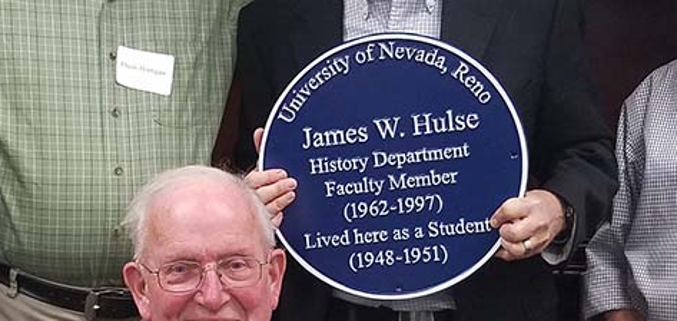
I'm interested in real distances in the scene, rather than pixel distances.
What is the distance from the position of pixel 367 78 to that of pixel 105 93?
473 millimetres

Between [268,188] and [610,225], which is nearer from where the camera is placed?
[268,188]

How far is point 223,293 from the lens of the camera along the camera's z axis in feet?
4.70

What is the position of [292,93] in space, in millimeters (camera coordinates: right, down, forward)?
(-76, -108, 1587)

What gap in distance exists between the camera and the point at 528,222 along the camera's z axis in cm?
155

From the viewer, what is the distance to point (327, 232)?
159 centimetres

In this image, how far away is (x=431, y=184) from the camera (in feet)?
5.27

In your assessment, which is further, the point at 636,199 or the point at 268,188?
the point at 636,199

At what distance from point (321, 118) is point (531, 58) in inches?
14.4

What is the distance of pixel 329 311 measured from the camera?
1.70m

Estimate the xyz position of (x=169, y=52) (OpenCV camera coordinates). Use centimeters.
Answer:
(-31, -20, 175)

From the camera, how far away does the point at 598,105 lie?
1764 millimetres

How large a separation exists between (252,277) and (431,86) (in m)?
0.42

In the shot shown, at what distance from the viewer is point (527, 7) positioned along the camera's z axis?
166 centimetres

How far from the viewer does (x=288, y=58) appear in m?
1.68

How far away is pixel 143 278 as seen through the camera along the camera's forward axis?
1465 mm

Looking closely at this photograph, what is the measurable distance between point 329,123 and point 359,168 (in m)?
0.09

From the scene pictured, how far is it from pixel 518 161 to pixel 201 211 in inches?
20.2

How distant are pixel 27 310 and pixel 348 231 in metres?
0.62

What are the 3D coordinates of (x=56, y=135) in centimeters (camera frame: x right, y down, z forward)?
(-49, -4, 167)
